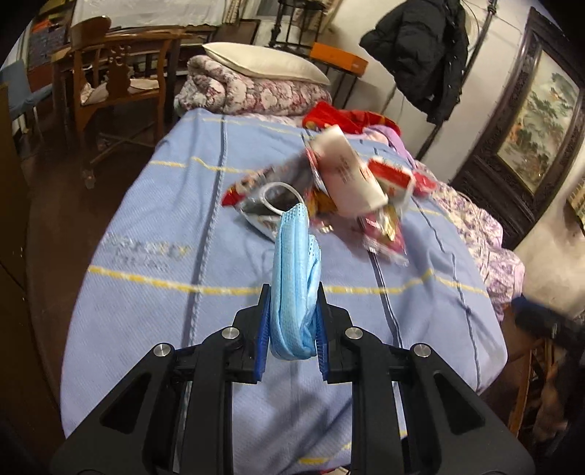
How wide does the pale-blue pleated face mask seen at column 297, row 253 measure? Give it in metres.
0.021
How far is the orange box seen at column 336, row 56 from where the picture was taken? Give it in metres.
1.092
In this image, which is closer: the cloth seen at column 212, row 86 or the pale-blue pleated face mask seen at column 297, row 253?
pale-blue pleated face mask
